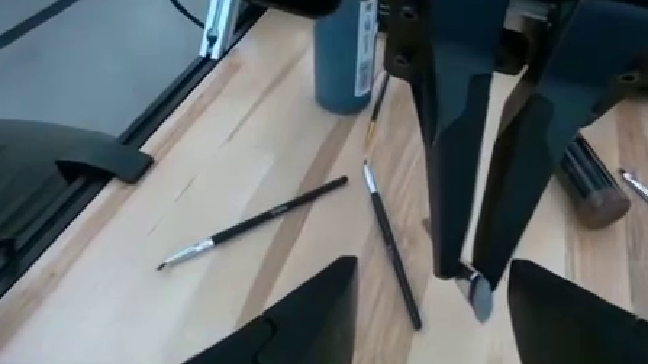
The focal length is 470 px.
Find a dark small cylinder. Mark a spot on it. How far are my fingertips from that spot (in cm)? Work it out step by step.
Where the fingertips would meet: at (436, 276), depth ~ 10.9 cm
Dark small cylinder: at (584, 177), depth ~ 33.2 cm
Forward = object depth - fingertip depth = 33.2 - 10.9 = 22.3 cm
Right of the fingertips ~ 12.7 cm
Down from the fingertips ~ -3.1 cm
Total distance = sqrt(forward**2 + right**2 + down**2) = sqrt(22.3**2 + 12.7**2 + (-3.1)**2) = 25.8 cm
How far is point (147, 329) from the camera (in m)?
0.263
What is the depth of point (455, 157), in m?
0.120
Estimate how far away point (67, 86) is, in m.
1.632
